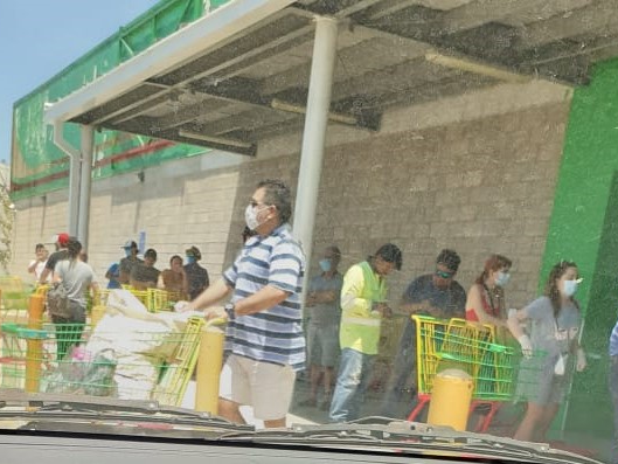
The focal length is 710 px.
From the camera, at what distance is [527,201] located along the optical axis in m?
5.52

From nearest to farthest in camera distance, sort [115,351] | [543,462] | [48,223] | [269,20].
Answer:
[543,462] → [115,351] → [48,223] → [269,20]

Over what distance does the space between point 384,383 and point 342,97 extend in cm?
214

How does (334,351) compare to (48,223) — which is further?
(334,351)

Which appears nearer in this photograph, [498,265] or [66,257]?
[66,257]

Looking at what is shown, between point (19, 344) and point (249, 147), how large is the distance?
6.15 feet

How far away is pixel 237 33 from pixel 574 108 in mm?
2444

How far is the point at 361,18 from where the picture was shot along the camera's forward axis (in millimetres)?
4740

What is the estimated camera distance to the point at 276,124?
493 centimetres

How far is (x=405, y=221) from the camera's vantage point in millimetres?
5474

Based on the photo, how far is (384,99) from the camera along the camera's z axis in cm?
469

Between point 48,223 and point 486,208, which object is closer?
point 48,223

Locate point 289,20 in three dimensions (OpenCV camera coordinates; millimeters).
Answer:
(-137, -1452, 4884)

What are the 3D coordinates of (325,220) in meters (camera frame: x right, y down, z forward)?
(0.12, -0.09, 5.23)

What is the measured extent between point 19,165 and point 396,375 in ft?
10.3

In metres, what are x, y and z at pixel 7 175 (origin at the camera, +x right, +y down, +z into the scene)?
(-1.50, -0.28, 3.46)

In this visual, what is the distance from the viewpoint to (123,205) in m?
4.58

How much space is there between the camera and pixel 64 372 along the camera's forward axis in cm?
335

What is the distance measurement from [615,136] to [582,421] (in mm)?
2052

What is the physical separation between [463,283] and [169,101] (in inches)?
102

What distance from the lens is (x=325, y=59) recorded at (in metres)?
4.85

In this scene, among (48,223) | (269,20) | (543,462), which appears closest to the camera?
(543,462)

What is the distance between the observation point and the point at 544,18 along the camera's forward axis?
4.58 metres
